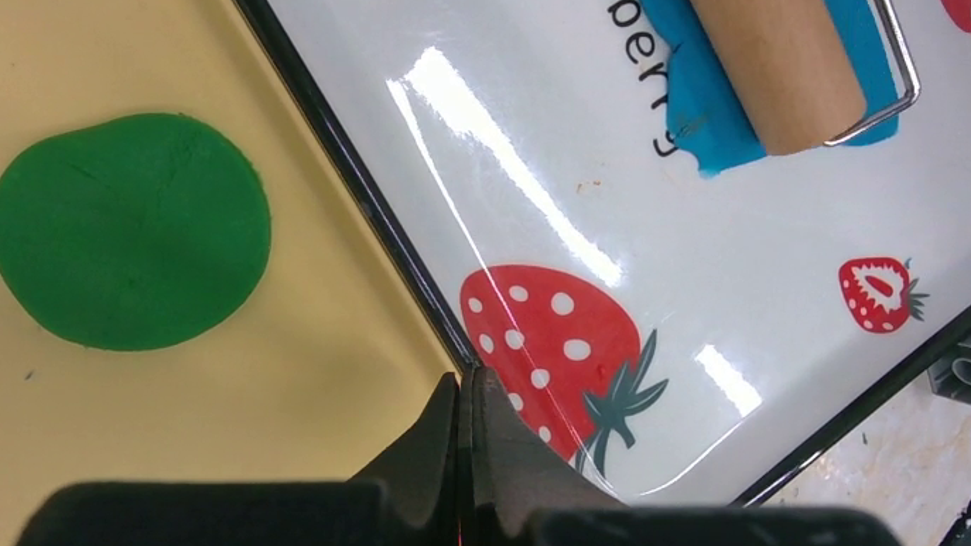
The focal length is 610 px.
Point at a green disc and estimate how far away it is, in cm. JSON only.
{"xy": [129, 211], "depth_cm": 15.2}
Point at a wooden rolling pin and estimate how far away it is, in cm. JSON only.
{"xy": [758, 0], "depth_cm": 17.3}
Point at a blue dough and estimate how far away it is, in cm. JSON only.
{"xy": [708, 123], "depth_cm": 20.2}
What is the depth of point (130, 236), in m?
0.15
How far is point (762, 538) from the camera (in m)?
0.03
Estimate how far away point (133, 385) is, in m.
0.16
